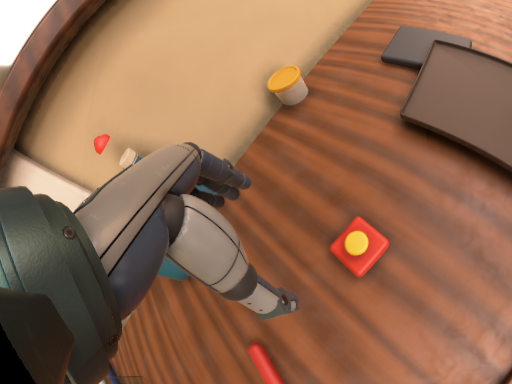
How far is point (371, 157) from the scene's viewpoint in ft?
0.93

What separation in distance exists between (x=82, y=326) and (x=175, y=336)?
43.0 cm

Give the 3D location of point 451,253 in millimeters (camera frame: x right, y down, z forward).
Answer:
(221, 70, 174)

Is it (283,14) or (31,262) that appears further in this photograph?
(283,14)

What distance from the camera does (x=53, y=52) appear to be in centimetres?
16.4

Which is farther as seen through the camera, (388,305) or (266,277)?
(266,277)

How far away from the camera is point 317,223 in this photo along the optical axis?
11.65 inches

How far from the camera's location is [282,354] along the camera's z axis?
0.24 m

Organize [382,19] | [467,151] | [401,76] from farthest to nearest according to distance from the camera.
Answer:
1. [382,19]
2. [401,76]
3. [467,151]

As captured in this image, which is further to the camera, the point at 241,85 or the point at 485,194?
the point at 241,85

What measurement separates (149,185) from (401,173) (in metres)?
0.29

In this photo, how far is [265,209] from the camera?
1.177 feet

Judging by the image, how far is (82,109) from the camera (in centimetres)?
26.5

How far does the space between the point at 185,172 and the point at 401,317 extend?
0.26 metres

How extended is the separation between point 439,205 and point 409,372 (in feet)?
0.66

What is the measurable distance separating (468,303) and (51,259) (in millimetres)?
312

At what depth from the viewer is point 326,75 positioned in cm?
40.7

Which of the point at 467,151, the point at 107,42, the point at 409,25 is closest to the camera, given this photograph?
the point at 467,151

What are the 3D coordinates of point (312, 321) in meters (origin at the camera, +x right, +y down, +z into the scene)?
(0.071, 0.163, 0.240)

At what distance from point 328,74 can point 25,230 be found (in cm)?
49.8

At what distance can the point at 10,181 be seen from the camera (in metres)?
0.20

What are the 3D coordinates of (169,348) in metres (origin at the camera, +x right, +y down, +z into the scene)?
(-0.176, 0.318, 0.348)

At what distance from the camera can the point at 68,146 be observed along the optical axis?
0.27 m
